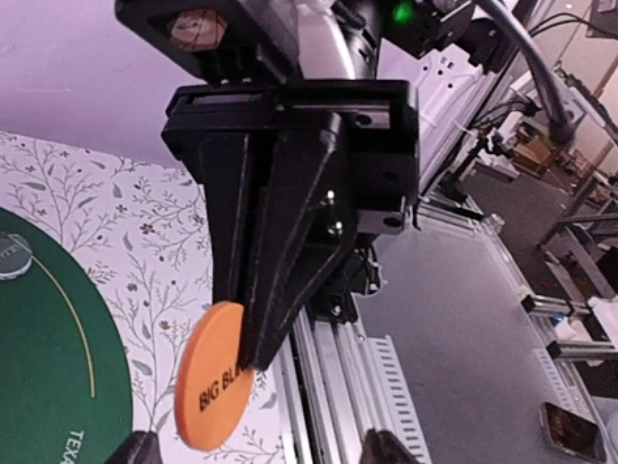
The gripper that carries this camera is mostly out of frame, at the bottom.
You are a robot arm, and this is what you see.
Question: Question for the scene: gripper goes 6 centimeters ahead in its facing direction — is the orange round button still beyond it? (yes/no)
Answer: no

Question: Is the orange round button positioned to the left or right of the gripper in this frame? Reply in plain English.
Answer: I'm going with left.

